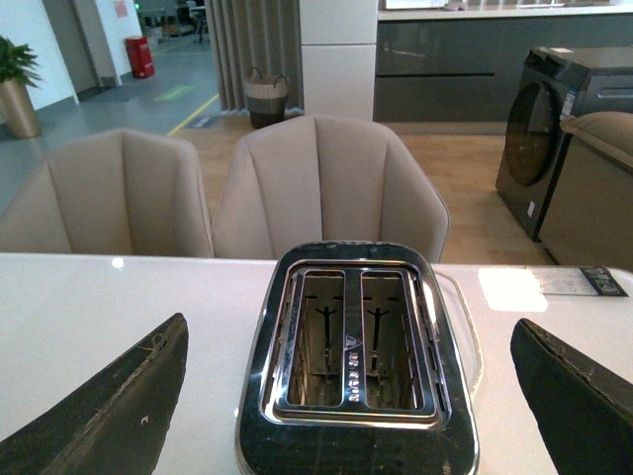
Query: Can you tell how far the toaster at 357,346 is from the camera, in cm? Tell me briefly.
Result: Relative to the camera, the toaster at 357,346 sits at a depth of 29.5 centimetres.
Query: Find the distance between the dark printed card at 602,283 and the camera. Give it in cm. Tell me briefly.
Result: The distance from the camera to the dark printed card at 602,283 is 64.7 centimetres.
Query: Does the point at 564,409 appear closer to the camera than the point at 318,136 in this picture?
Result: yep
Query: What depth would a depth sensor at the camera report for the point at 293,150, in cm? Tell me briefly.
Result: The camera is separated from the point at 293,150 by 86.8 centimetres.
Query: How far does the point at 413,210 lie from the point of view of this shot, in cm? Tell me briefly.
Result: The depth of the point at 413,210 is 86.8 centimetres.
Query: Can you tell how far the point at 436,326 is from the camera, in cm? Tell me briefly.
Result: The estimated depth of the point at 436,326 from the camera is 31.4 centimetres.
Query: Is the camera more than 53 centimetres away from the point at 228,217?
Result: yep
